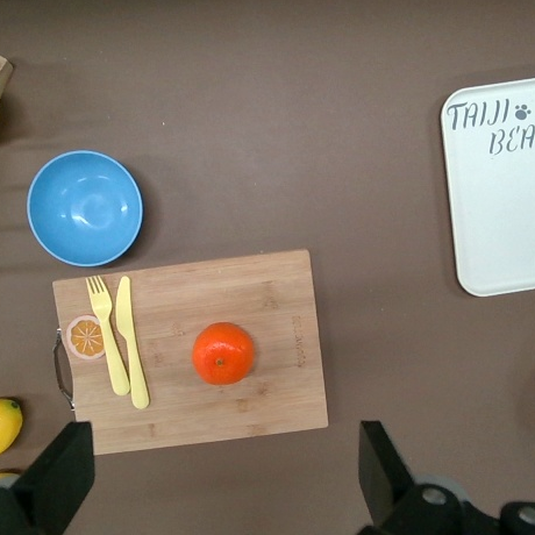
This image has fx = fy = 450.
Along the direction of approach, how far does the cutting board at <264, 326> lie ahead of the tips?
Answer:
approx. 41.1 centimeters
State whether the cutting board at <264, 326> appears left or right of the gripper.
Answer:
right
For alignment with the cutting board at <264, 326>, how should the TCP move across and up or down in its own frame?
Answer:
2.0 centimeters right, then 5.8 centimeters down
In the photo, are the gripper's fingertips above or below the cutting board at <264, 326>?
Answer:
below
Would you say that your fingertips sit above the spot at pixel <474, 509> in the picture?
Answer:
yes
